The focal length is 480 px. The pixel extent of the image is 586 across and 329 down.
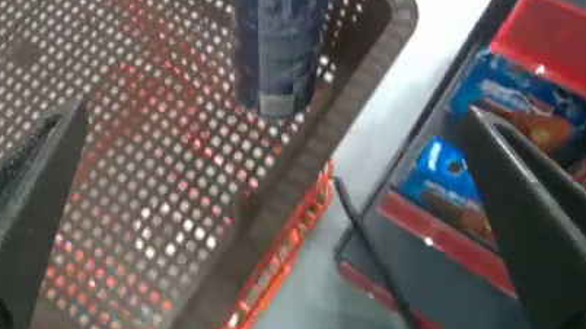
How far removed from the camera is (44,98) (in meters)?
0.392

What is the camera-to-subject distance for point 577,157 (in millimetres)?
644

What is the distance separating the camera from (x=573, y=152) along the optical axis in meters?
0.640

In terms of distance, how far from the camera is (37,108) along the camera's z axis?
1.275 feet
